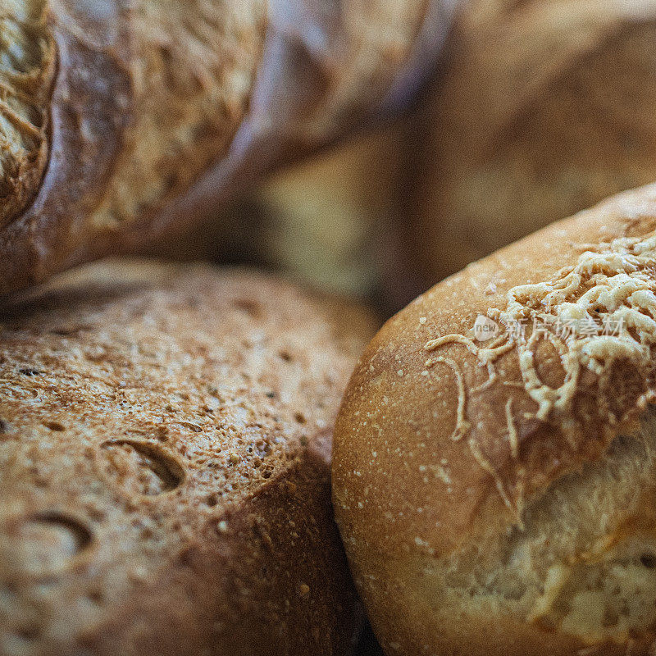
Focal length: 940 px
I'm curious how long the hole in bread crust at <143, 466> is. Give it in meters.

About 0.017 m.

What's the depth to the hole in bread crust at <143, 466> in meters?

The hole in bread crust at <143, 466> sits about 0.186 m away.

